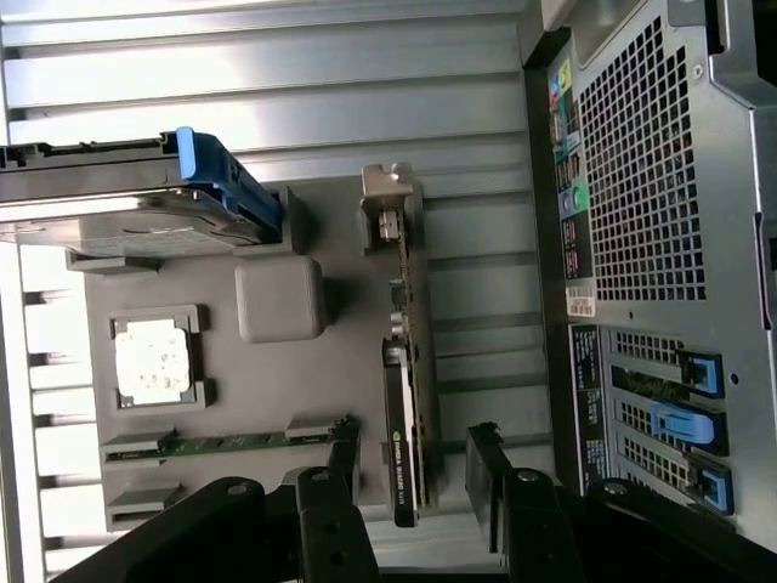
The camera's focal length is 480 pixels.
Question: Ignore everything else; how wide is the blue clip at (670, 419) (millimetres)? Digits only.
Answer: 12

